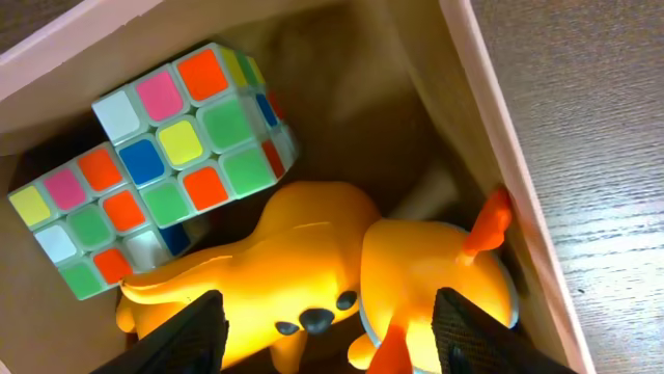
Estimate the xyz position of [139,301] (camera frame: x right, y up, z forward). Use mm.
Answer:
(-82, -48, 142)

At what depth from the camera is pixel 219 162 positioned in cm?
12.9

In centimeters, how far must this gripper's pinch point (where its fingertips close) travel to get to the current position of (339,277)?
3.9

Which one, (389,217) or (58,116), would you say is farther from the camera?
(389,217)

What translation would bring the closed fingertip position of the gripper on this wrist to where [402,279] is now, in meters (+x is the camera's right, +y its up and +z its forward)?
(0.026, 0.001, 0.026)

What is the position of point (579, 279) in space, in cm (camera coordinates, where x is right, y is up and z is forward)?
(13.9, -5.2, 18.7)

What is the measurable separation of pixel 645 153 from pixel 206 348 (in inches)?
8.41

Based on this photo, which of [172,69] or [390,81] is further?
[390,81]

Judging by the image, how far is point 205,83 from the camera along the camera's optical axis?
0.402 ft

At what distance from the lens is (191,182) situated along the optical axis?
132 millimetres

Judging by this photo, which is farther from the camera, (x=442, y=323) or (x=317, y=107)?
(x=317, y=107)

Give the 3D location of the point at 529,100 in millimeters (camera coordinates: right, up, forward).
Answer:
(98, 43, 166)

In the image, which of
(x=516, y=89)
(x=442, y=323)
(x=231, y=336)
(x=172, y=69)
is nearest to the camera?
(x=442, y=323)

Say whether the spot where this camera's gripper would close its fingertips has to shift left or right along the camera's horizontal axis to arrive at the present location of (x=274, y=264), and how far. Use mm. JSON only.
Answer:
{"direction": "left", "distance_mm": 23}

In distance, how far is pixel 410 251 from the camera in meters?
0.124

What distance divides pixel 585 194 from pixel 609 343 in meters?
0.095

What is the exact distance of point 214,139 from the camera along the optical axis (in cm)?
12.7

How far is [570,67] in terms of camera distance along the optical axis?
6.31 inches

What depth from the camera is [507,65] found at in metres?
0.163

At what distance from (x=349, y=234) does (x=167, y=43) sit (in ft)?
0.319

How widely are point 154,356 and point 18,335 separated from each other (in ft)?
0.332

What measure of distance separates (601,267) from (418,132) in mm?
127

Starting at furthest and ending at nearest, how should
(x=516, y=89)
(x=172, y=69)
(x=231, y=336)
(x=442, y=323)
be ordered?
1. (x=516, y=89)
2. (x=231, y=336)
3. (x=172, y=69)
4. (x=442, y=323)

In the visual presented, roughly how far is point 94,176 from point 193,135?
47 mm

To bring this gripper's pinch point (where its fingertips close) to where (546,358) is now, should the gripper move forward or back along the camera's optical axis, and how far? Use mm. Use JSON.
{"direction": "back", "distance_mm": 37}

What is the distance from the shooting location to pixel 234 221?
192 mm

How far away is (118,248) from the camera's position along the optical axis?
0.471 ft
